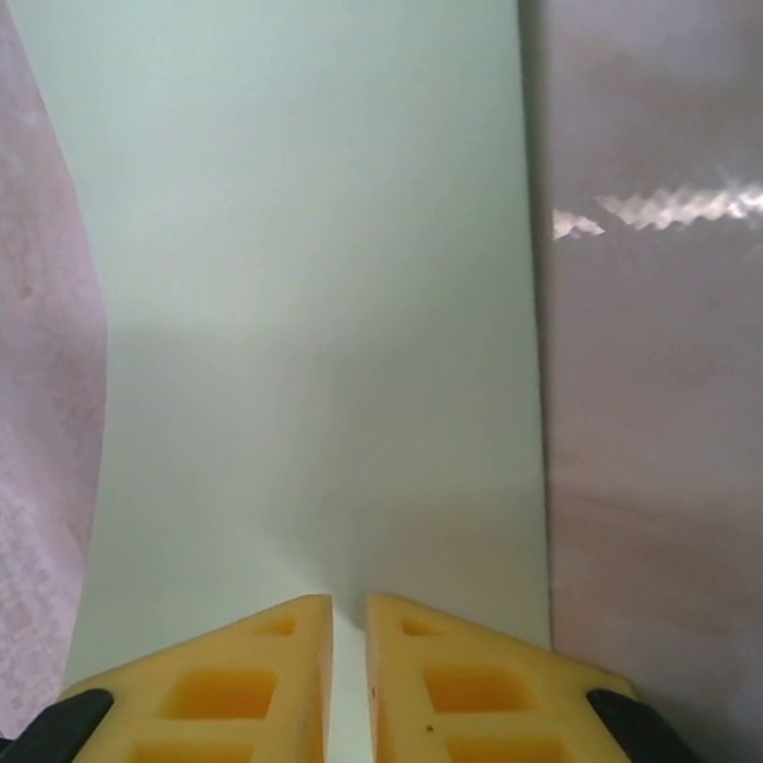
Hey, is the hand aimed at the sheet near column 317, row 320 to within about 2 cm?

no

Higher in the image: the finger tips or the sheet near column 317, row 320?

the sheet near column 317, row 320

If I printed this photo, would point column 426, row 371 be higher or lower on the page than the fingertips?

higher

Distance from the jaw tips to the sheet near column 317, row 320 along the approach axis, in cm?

0.8 cm

